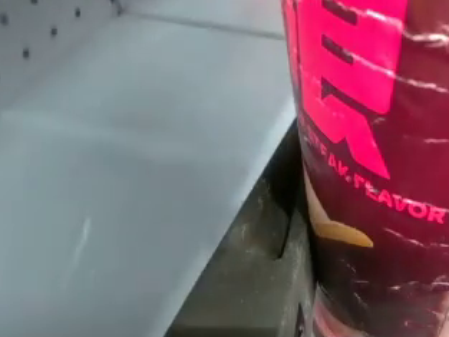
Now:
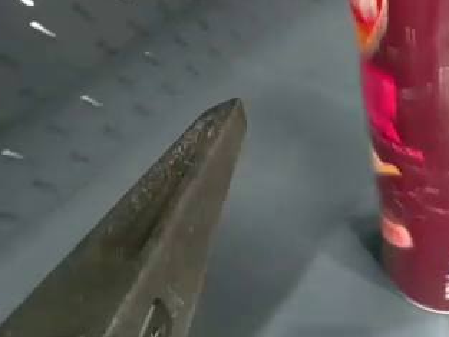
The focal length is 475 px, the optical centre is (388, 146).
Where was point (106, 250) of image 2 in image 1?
on the gripper
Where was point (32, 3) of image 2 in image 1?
out of view
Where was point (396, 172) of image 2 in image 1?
moved
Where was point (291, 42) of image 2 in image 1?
[80, 75]
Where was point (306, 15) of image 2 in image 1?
[102, 35]
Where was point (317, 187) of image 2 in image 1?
[114, 290]
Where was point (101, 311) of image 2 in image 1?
on the gripper
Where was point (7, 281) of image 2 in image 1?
out of view
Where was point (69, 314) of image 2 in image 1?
on the gripper
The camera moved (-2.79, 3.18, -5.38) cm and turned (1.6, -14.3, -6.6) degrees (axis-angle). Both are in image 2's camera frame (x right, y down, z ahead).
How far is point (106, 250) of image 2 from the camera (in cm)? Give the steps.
In image 1: it moves with the camera, so can't triangulate
Depth by eye ~ 7.7 cm
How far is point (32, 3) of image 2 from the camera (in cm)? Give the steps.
In image 1: out of view, so can't triangulate
Depth by eye ~ 23.5 cm
